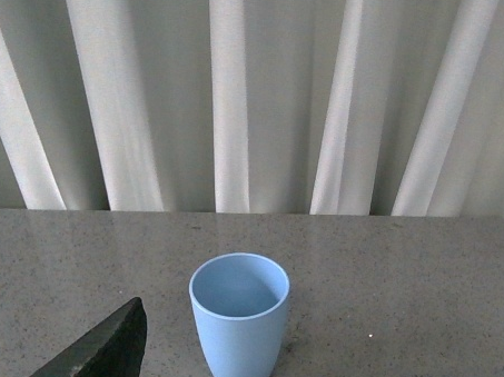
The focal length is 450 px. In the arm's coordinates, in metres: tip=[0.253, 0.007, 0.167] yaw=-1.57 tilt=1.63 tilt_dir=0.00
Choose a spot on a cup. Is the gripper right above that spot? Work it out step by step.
Cup: pixel (240, 326)
Spot straight below the gripper: below the image
Error right in the image: about -0.036 m
Error up in the image: about 0.168 m
Image right, in the arm's axes = (cos(yaw), sin(yaw)) = (cos(-1.57), sin(-1.57)) = (0.001, -1.000)
Image up, in the arm's axes = (-sin(yaw), cos(yaw)) = (1.000, 0.001)
Move = error right * image right + error up * image up = -0.036 * (0.001, -1.000) + 0.168 * (1.000, 0.001) = (0.168, 0.036) m
New position = tip + move = (0.253, 0.007) + (0.168, 0.036) = (0.421, 0.043) m
Distance to move = sqrt(0.168^2 + 0.036^2) = 0.172 m
Lined up (within 0.02 m)? 0.172 >= 0.02, so no
